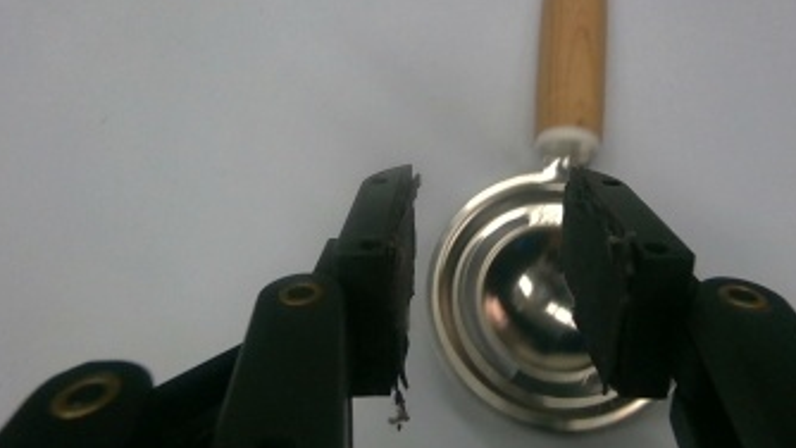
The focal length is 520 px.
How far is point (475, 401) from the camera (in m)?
0.146
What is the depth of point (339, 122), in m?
0.187
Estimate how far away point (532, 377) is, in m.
0.138
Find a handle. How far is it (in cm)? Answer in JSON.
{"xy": [573, 25], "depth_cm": 17.8}
